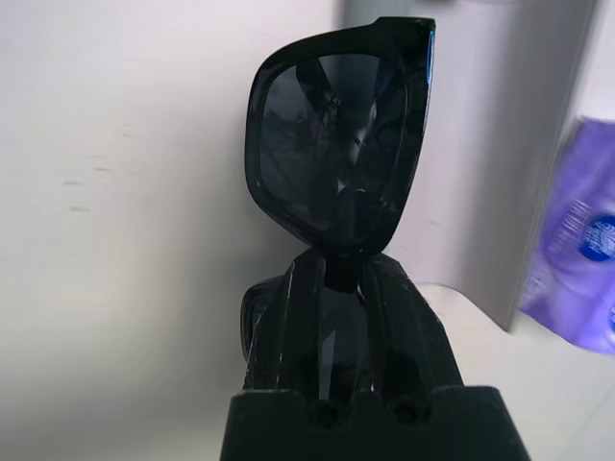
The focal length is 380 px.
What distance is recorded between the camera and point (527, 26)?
0.547 feet

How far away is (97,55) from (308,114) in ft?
0.277

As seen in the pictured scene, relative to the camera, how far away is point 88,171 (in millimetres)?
149

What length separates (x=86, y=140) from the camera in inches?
5.70

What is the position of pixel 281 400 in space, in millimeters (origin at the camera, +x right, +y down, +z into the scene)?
(-3, 28, 62)

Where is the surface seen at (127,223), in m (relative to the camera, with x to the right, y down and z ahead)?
(-0.074, -0.004, 0.161)

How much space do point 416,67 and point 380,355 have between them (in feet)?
0.236

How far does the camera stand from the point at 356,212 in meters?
0.115

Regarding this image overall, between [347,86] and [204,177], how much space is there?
8.2cm

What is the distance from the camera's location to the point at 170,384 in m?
0.198

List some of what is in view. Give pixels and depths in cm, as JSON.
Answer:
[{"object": "black sunglasses", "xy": [332, 148], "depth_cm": 11.4}]

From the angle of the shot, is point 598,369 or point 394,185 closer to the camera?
point 394,185

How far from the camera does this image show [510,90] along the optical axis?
17.8 centimetres

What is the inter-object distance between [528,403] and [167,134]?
364mm

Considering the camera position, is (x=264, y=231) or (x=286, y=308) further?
(x=264, y=231)

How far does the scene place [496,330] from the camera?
0.278m

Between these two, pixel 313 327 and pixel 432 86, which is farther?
pixel 432 86

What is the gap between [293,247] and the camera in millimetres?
194
